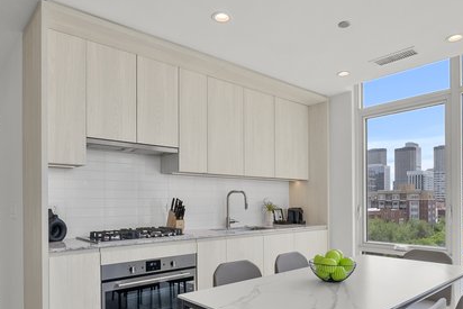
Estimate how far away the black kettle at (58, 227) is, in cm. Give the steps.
Edge pixels: (50, 208), (51, 243)
True size ≈ 25.5 cm
Apparent size = sqrt((51 - 50)^2 + (243 - 208)^2) = 35 px
Focal length ≈ 370 px
Distance from the camera = focal length * true size / apparent size = 370 * 25.5 / 35 = 269.6 cm
